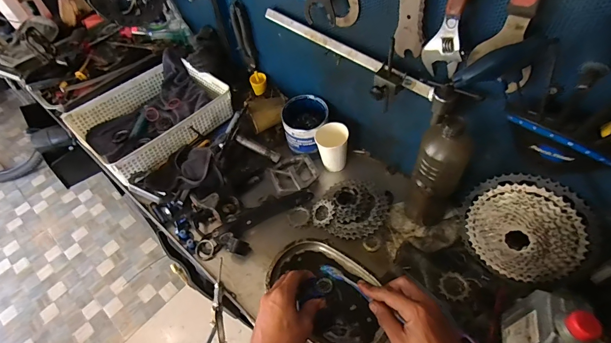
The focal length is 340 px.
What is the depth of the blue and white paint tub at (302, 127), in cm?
78.6
